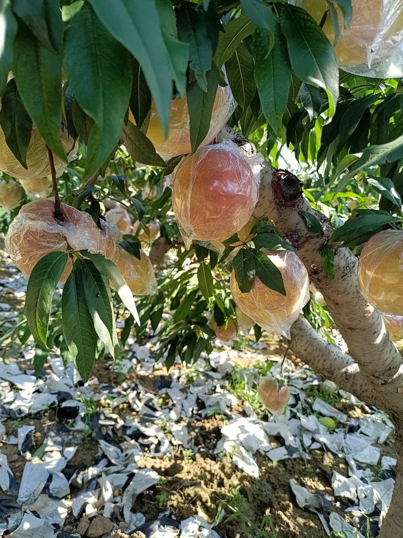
1. From where the camera stands, is the narrow pointed leaf @ <78, 323> or the knot on branch @ <286, 187> closer?
[A] the knot on branch [B] the narrow pointed leaf
[B] the narrow pointed leaf
2. Width across the knot on branch @ <286, 187>, please.
[A] 2.0cm [B] 3.9cm [C] 7.5cm [D] 1.0cm
[B] 3.9cm
3. Across, is the narrow pointed leaf @ <78, 323> bigger than 5cm?
[A] No [B] Yes
[A] No
